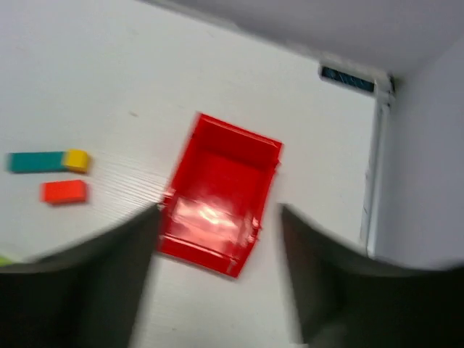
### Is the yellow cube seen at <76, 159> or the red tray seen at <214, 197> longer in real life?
red tray

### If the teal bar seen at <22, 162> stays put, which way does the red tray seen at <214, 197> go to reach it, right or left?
left

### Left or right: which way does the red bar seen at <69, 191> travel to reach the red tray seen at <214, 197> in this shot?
right

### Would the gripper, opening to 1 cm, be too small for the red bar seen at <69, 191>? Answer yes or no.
yes

